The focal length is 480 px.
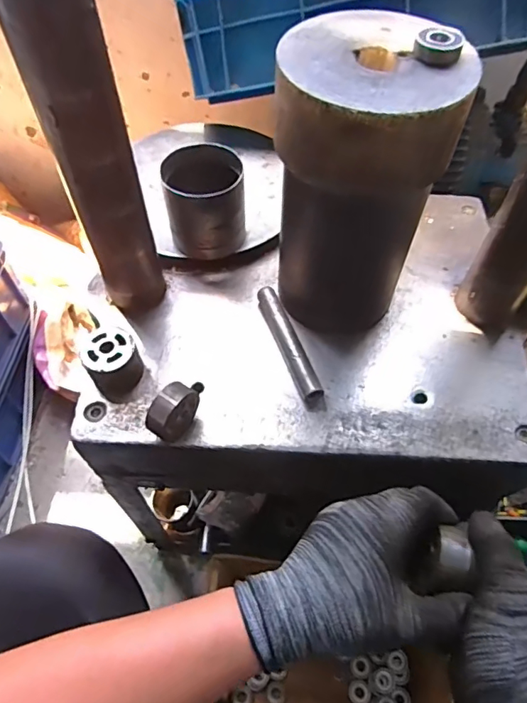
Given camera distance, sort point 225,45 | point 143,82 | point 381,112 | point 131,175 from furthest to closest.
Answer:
point 143,82, point 225,45, point 131,175, point 381,112

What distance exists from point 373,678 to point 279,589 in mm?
487

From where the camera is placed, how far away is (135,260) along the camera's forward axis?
493 mm

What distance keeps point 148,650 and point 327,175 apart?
35.0 cm

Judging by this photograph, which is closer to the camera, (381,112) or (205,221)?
(381,112)

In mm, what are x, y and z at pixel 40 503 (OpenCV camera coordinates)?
(-391, 268, 848)

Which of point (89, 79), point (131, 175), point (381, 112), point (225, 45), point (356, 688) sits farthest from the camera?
point (356, 688)

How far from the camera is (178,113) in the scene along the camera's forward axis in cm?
94.5

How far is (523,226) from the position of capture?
17.14 inches

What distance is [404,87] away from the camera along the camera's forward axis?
32.7 cm

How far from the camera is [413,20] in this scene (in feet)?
1.23

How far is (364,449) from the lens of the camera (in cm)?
45.3

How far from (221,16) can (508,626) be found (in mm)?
668

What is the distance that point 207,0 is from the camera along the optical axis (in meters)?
0.57

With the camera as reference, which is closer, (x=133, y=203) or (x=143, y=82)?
(x=133, y=203)

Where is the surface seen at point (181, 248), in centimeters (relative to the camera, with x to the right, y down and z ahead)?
(-9.4, -11.8, 55.6)

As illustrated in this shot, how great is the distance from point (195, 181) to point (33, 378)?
1.816 feet

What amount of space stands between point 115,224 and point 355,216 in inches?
8.66

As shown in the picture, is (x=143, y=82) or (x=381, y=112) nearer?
(x=381, y=112)

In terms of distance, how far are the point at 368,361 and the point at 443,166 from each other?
204 mm

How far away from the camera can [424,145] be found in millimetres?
335

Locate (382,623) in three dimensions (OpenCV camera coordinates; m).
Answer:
(0.076, 0.173, 0.304)

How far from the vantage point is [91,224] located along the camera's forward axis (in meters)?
0.44
